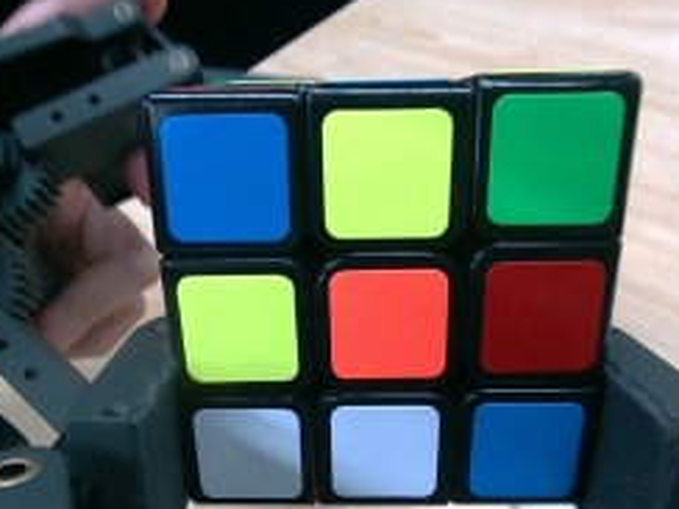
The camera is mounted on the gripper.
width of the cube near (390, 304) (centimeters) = 6
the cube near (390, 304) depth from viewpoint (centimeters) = 8
